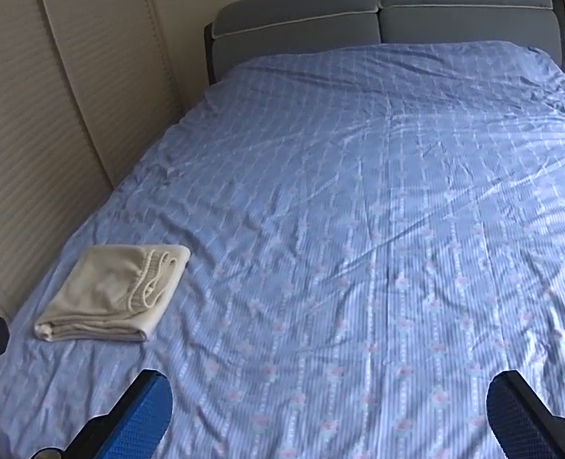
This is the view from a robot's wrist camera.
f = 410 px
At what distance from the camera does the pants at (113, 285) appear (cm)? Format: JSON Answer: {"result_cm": 79.4}
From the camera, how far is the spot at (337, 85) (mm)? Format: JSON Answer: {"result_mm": 1512}
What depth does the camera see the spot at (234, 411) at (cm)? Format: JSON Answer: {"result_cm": 56.5}
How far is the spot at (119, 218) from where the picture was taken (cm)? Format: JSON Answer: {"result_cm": 110.2}
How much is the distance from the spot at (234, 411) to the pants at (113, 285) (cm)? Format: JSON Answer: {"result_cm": 39.0}
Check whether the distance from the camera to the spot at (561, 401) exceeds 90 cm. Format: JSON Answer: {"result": false}
